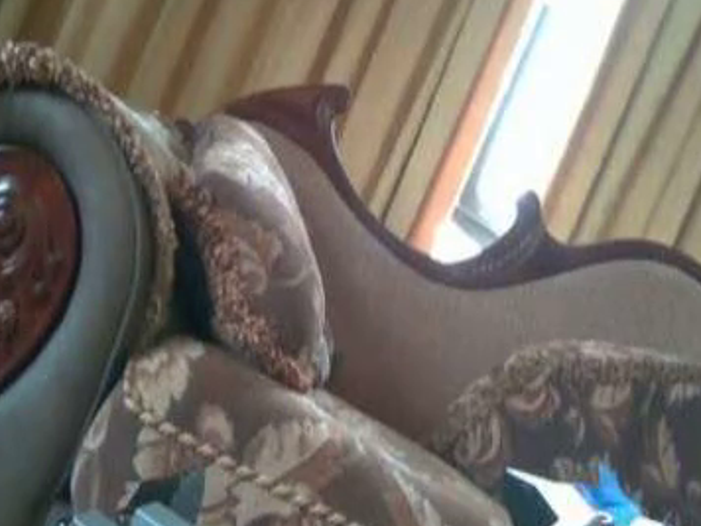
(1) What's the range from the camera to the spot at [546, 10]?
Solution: About 98.4 inches
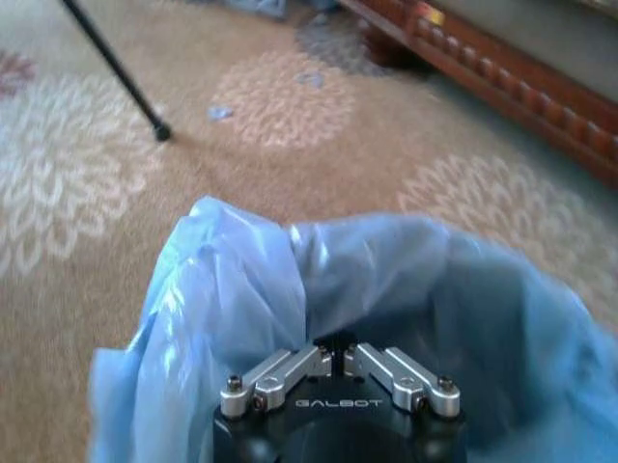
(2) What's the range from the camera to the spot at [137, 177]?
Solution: About 21.7 inches
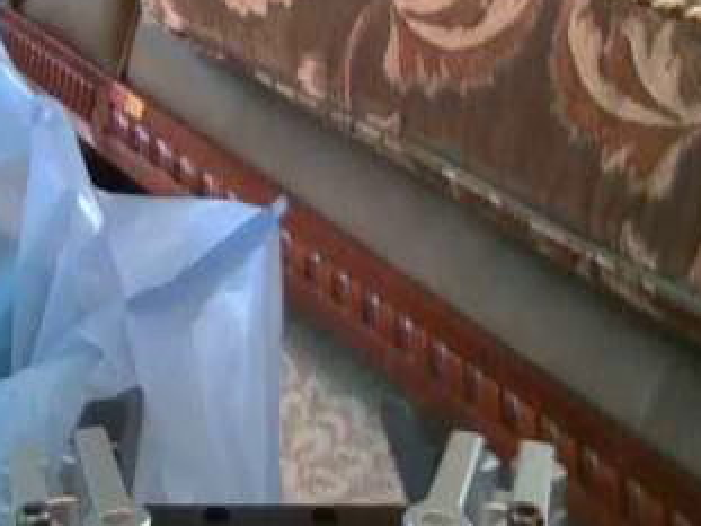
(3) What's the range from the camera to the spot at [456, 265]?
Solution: About 31.1 inches
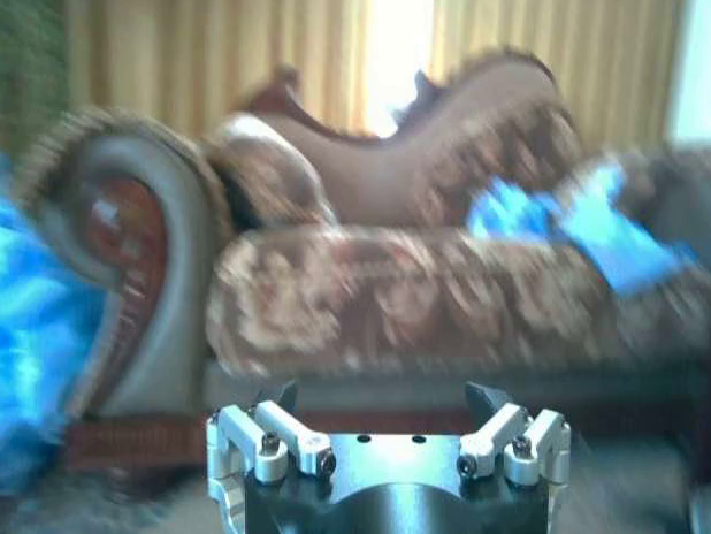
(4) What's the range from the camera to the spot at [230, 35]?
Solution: About 76.3 inches
